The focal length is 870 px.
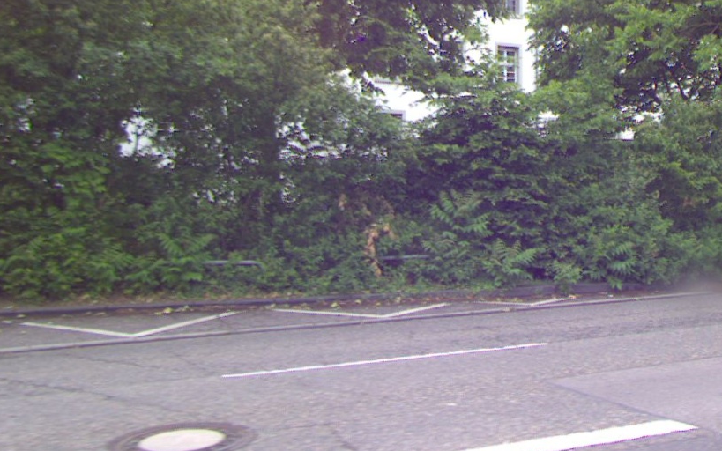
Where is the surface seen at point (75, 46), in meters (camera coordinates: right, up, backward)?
(-3.49, 2.15, -11.18)

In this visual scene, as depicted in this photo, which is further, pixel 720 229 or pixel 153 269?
pixel 720 229

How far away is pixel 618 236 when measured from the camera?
1300 cm

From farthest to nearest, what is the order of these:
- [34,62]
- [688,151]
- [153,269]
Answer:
[688,151] > [153,269] > [34,62]

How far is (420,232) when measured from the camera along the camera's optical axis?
12767 millimetres

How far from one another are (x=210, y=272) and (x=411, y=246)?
120 inches

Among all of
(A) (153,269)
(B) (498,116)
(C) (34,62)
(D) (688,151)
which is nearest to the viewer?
(C) (34,62)

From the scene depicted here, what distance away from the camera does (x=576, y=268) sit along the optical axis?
13044mm

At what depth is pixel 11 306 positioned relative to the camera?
1105 centimetres

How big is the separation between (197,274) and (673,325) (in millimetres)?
6134

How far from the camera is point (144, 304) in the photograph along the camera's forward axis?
11.2 m

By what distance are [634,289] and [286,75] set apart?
19.2 feet

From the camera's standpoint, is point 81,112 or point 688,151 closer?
point 81,112

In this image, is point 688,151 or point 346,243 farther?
point 688,151

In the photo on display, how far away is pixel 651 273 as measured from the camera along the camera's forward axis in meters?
12.8

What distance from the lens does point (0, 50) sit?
1130 centimetres

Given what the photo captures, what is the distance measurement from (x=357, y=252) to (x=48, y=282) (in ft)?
12.9

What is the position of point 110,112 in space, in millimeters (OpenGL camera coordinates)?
(-3370, 1509, -12329)

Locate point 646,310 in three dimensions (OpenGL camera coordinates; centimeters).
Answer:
(341, -99, -1009)

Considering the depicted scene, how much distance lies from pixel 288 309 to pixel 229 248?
1555mm

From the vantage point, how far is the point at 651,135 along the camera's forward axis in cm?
1373

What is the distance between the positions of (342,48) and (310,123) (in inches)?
336

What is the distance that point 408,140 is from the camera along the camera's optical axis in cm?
1293
